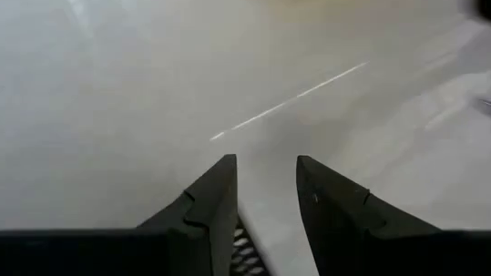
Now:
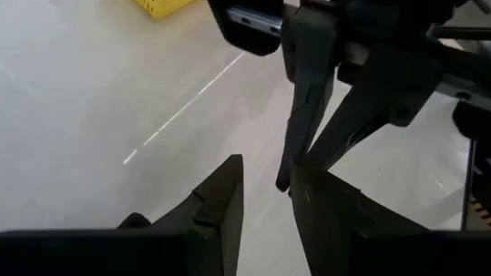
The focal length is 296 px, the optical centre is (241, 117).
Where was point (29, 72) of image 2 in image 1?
[163, 3]
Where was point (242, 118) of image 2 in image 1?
[369, 119]
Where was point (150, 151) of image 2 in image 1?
[255, 121]
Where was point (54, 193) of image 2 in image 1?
[149, 130]
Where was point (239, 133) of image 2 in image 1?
[360, 134]
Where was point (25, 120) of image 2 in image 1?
[145, 48]
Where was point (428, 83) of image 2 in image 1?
moved
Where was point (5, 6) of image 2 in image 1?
out of view
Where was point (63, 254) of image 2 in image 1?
on the gripper
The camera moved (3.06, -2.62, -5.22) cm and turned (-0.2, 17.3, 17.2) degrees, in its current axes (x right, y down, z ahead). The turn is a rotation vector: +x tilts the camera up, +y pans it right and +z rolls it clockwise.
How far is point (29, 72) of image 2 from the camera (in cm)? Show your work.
In image 1: (163, 3)
Lens distortion: small
Without the rotation = (163, 3) rotated by (0.2, -17.3, -17.2) degrees = (19, 31)
Shift in y = 31 - 72 = -41 px
Pixels from centre = 31 - 117 = -86 px
Depth = (focal length × move down - pixels from centre × move ahead) / shift = (296 × (-2.62) - (-86) × (-5.22)) / (-41) = (-775.52 - 448.92) / (-41) = -1224.44 / (-41) = 29.9 cm
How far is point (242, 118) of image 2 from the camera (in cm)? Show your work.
In image 1: (369, 119)
Lens distortion: small
Without the rotation = (369, 119) rotated by (0.2, -17.3, -17.2) degrees = (269, 96)
Shift in x = 269 - 242 = 27 px
Pixels from centre = 269 - 241 = 28 px
Depth = (focal length × move right - pixels from centre × move ahead) / shift = (296 × 3.06 - 28 × (-5.22)) / 27 = (905.76 - (-146.16)) / 27 = 1051.92 / 27 = 39.0 cm
